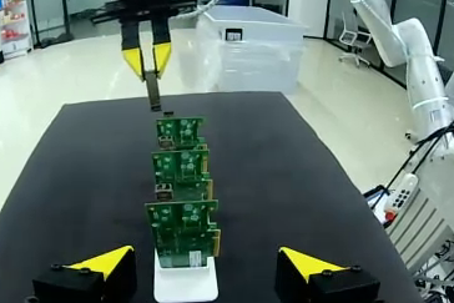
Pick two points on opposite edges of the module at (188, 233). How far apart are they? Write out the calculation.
Real size ≈ 6.7 cm
Endpoints: (154, 235), (220, 232)
Apparent size = √((220 − 154)² + (235 − 232)²) = 66 px
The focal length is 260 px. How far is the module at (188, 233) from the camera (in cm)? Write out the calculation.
Distance from the camera = focal length × real size / apparent size = 260 × 6.7 / 66 = 26.4 cm
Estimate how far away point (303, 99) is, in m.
2.76
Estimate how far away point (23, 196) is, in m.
0.41
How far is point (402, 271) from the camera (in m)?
0.30
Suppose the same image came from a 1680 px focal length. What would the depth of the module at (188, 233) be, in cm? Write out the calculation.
Distance from the camera = focal length × real size / apparent size = 1680 × 6.7 / 66 = 170.5 cm
